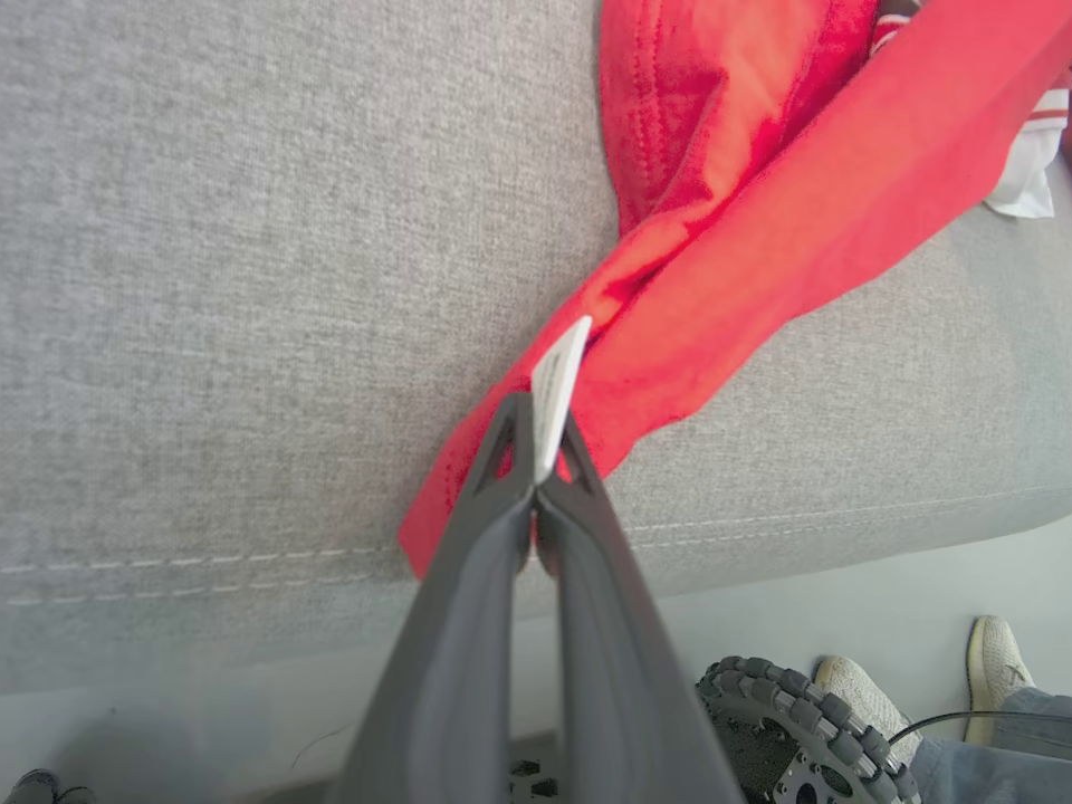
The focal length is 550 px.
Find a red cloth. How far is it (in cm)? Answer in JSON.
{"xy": [786, 182], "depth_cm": 12.7}
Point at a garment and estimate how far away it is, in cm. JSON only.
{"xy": [1064, 763], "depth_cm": 50.3}
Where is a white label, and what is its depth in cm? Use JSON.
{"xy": [553, 377], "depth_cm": 9.4}
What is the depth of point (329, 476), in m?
0.10
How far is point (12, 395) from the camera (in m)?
0.08
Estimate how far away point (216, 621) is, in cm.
10.1
